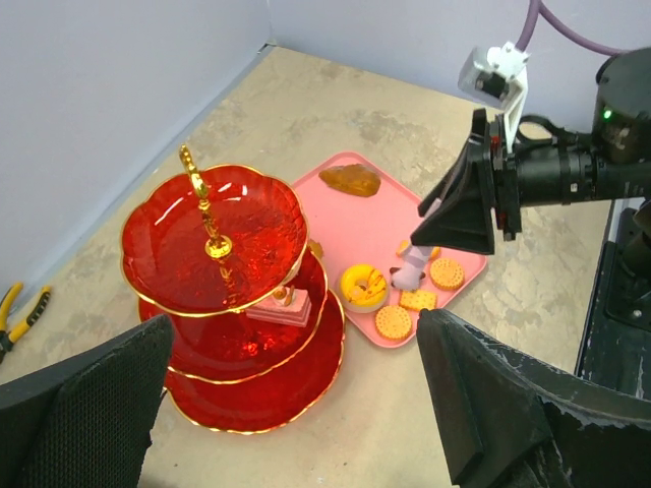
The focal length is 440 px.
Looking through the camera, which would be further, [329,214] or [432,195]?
[329,214]

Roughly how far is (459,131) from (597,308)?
0.372 meters

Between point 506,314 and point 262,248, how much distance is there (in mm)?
373

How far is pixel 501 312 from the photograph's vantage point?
23.09 inches

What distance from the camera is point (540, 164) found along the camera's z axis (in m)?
0.353

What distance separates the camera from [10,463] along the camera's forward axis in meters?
0.068

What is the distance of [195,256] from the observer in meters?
0.373

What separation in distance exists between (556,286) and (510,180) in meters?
0.327

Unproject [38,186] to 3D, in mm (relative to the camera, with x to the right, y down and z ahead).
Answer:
(-402, -80, 606)

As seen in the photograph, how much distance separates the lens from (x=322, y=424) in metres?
0.512

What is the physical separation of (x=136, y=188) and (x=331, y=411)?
0.486m

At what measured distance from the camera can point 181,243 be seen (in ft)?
1.248

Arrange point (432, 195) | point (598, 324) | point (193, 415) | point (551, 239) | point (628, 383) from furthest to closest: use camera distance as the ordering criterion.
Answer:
point (551, 239) > point (598, 324) > point (628, 383) > point (193, 415) > point (432, 195)

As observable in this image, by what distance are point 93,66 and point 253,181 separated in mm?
391

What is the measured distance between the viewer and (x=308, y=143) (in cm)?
77.4

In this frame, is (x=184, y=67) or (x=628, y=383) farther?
(x=184, y=67)

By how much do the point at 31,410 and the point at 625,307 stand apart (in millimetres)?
678

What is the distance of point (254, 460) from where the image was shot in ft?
1.615

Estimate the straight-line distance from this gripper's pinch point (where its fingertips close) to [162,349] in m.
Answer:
0.045

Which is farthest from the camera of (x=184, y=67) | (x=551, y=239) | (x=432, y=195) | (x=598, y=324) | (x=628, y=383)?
(x=184, y=67)

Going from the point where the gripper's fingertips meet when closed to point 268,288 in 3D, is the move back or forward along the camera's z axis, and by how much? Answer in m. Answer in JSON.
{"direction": "forward", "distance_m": 0.193}

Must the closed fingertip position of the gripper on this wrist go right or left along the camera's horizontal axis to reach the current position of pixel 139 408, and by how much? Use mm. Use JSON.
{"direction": "left", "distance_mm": 42}

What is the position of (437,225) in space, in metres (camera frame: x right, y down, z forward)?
(0.105, -0.018, 0.409)

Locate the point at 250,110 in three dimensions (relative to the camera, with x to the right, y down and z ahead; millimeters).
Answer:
(-141, -253, 827)

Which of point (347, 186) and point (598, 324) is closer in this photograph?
point (598, 324)

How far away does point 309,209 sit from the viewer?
2.259ft

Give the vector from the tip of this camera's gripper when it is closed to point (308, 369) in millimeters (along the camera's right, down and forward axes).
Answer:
(-12, 126, 380)
